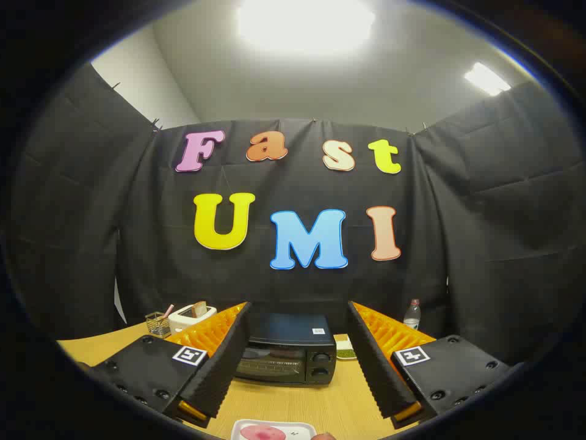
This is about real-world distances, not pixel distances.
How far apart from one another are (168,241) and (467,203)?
1.579 meters

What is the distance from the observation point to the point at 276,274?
864 millimetres

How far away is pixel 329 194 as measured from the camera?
1004 mm

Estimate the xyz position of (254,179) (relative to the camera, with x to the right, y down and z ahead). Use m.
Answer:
(-0.205, -0.245, 1.038)

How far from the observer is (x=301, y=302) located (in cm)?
81.9

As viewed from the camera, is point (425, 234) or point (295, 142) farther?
point (295, 142)

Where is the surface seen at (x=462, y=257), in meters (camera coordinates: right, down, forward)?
(0.822, 0.200, 0.699)

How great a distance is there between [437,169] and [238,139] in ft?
4.130

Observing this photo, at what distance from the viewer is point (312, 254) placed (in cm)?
89.3

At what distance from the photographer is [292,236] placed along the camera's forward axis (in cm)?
92.3

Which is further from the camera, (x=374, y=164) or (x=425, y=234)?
(x=374, y=164)

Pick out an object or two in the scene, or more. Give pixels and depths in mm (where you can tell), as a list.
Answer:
- white tray (273,429)
- white toaster (186,318): 506 mm
- wooden table (304,403)
- small wire basket (157,324)
- dark toaster oven (290,355): 326 mm
- clear bottle (411,315)

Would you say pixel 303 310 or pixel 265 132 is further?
pixel 265 132

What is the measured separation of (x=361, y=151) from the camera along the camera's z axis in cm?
111.9

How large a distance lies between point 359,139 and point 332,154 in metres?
0.260

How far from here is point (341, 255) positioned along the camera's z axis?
890 mm

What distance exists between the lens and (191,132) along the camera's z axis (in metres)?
1.184

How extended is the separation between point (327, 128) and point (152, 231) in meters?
1.295
